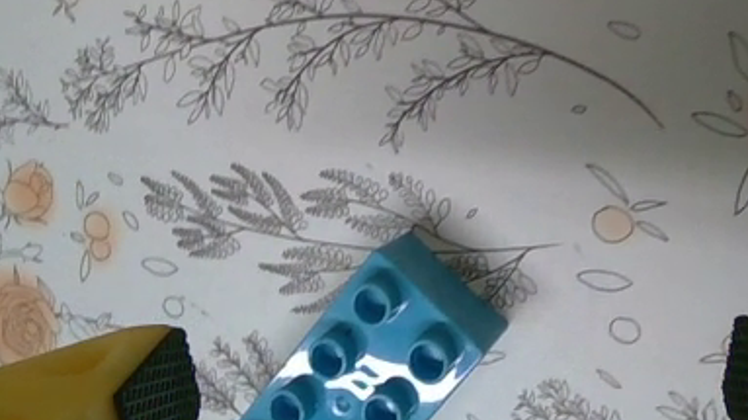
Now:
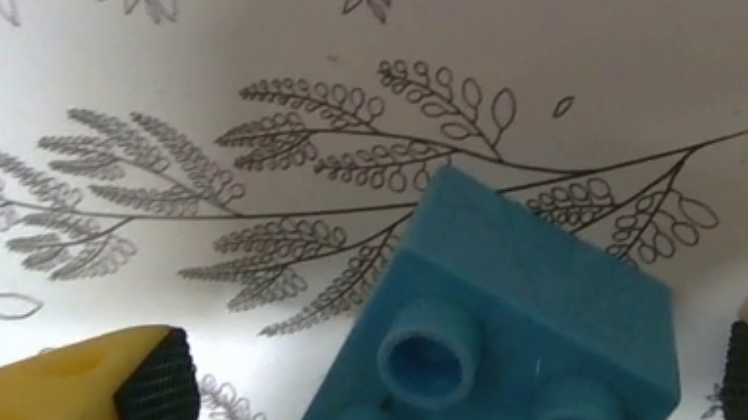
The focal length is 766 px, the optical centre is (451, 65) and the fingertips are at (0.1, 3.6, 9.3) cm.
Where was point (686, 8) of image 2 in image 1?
[535, 176]
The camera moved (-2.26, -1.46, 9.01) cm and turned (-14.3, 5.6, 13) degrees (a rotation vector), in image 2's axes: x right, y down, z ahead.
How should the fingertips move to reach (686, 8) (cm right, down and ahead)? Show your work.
Same point in image 1: (535, 176)
Lens distortion: small
Corrected for the turn = (535, 176) rotated by (14.3, -5.6, -13) degrees = (461, -28)
Disparity in x = 461 - 686 = -225 px
Pixels from centre = 461 - 451 = 10 px
Depth = (focal length × move right - pixels from centre × move ahead) / disparity = (766 × (-2.26) - 10 × 9.01) / (-225) = (-1731.16 - 90.1) / (-225) = -1821.26 / (-225) = 8.1 cm
Right of the camera = (x - centre x) × depth / focal length = (686 - 451) × 8.1 / 766 = 2.5 cm
Down from the camera = (y - centre y) × depth / focal length = (8 - 65) × 8.1 / 766 = -0.6 cm
From the fingertips = (right, down, depth) - fingertips = (2.5, -0.6, 8.1) - (0.1, 3.6, 9.3) = (2.4, -4.2, -1.2) cm
Between the fingers? no
